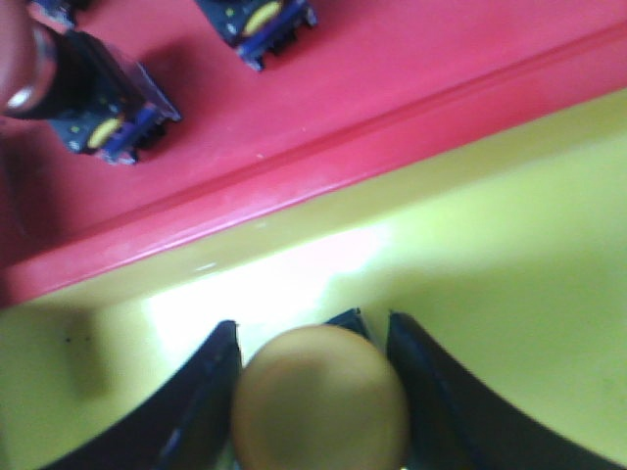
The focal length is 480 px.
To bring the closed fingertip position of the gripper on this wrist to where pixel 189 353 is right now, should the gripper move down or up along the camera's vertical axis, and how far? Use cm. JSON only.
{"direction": "down", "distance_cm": 2.0}

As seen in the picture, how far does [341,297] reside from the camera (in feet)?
0.595

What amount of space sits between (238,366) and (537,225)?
0.383 ft

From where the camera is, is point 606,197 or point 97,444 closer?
point 97,444

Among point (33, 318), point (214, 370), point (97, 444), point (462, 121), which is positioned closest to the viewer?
point (97, 444)

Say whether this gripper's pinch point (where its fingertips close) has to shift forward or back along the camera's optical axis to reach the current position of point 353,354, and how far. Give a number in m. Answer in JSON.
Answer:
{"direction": "back", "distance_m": 0.020}

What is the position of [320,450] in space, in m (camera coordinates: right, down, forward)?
(0.002, 0.042, 0.090)

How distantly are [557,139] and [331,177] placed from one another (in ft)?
0.246

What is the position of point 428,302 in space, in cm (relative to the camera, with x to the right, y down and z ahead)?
(4.3, 2.8, 17.4)

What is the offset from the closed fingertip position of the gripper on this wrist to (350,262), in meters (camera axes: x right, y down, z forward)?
(0.012, -0.017, 0.064)

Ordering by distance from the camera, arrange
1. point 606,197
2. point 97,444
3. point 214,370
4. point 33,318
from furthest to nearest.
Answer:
point 33,318 → point 606,197 → point 214,370 → point 97,444

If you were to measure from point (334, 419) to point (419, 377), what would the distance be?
0.060 ft

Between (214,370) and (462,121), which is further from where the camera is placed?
(462,121)

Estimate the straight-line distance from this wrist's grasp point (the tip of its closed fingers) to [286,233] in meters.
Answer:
0.065

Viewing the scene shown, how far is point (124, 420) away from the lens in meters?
0.074

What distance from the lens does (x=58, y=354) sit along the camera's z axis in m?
0.203

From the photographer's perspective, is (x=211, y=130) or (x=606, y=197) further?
(x=211, y=130)

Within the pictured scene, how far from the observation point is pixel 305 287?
18.4 centimetres

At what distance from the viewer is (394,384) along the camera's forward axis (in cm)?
9.4

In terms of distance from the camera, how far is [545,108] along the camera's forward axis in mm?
136

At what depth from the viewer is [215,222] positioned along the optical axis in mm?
158

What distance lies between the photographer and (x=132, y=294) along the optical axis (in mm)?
195

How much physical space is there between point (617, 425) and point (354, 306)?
9.4 cm

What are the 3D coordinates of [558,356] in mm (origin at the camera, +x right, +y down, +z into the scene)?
(84, 45, 165)

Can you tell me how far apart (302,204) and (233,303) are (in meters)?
0.059

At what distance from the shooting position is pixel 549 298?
166 mm

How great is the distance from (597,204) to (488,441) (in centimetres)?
12.6
